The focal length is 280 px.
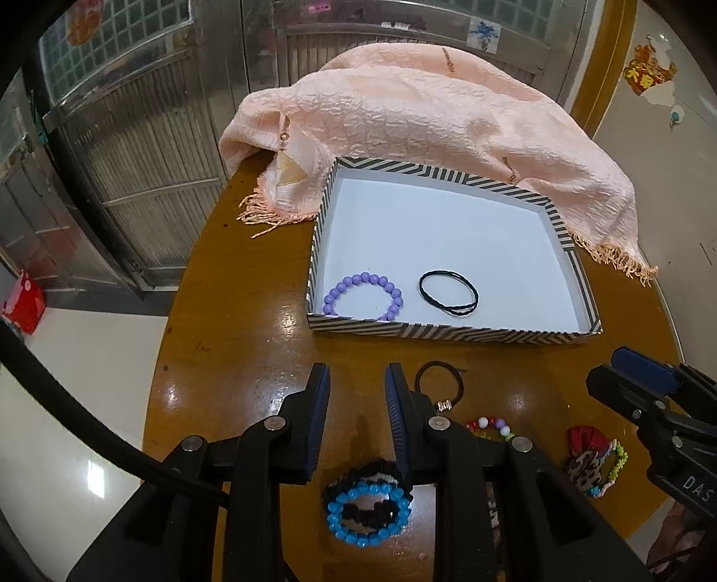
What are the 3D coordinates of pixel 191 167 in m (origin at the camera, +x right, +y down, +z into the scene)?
(-0.512, -0.407, 0.652)

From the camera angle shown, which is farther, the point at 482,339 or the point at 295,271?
the point at 295,271

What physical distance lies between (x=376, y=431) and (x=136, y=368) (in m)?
1.297

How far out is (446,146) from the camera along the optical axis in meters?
0.323

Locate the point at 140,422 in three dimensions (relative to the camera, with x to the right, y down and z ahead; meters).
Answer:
(-0.946, 0.528, 0.821)

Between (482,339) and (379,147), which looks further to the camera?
(379,147)

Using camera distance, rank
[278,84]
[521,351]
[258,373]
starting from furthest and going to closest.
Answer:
[278,84] → [521,351] → [258,373]

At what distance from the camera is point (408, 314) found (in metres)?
0.259

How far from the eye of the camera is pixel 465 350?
248 millimetres

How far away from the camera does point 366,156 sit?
1.149 ft

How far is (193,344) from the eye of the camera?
233 mm

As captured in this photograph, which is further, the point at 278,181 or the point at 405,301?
the point at 278,181

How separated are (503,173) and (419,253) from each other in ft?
0.753

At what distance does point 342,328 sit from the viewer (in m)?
0.234

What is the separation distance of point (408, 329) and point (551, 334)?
150mm

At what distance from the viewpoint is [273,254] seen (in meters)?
0.291

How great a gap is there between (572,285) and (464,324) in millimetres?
187

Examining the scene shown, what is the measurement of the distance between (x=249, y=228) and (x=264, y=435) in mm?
291

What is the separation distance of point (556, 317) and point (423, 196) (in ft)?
0.762

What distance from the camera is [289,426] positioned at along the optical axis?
7.7 centimetres

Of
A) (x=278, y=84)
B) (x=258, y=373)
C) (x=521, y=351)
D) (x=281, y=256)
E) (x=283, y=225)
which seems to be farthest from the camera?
(x=278, y=84)

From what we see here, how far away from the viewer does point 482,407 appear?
220 millimetres

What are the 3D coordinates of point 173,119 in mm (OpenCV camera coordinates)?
(-510, -497, 499)
